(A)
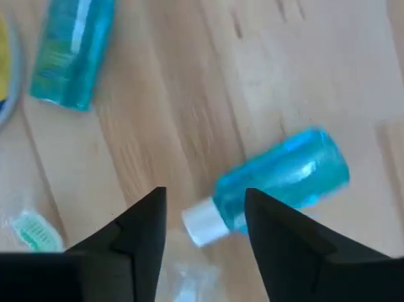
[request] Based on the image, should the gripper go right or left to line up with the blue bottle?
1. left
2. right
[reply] 2.
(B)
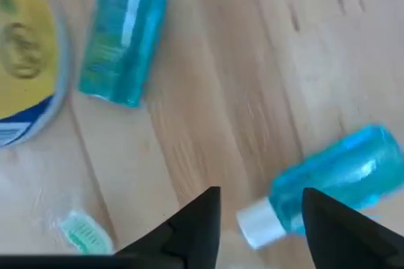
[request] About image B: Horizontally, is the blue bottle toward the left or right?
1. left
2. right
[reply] 2.
